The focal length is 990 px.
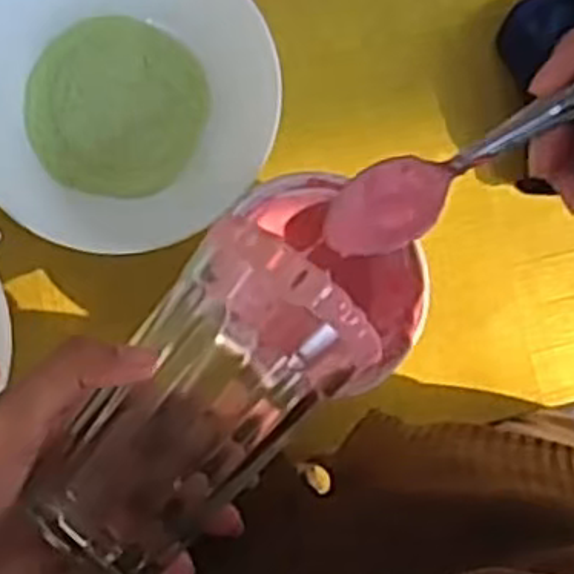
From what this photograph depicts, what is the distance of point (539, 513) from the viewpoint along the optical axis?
1.230 ft

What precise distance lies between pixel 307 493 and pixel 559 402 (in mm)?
166

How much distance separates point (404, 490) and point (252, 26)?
21.2 centimetres

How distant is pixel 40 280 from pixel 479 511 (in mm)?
240

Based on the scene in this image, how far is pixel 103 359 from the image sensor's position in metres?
0.336

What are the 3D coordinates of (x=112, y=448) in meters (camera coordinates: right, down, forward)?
(-0.061, 0.056, 0.352)

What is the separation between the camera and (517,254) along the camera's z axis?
19.58 inches

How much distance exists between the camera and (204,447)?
360 mm

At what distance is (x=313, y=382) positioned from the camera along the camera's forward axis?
0.362 metres

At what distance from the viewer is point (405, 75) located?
0.499m

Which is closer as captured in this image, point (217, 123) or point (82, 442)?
point (82, 442)

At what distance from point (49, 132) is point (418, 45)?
0.190 metres

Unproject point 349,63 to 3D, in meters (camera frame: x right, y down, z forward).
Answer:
(0.032, -0.114, 0.499)

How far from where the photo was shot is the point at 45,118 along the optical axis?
1.576ft

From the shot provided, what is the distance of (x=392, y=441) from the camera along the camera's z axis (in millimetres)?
426

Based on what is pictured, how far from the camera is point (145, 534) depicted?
14.00 inches

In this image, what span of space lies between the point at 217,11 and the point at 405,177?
0.159 m

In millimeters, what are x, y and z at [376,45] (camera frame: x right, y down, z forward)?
(46, -123, 498)

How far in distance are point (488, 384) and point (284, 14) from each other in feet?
0.697
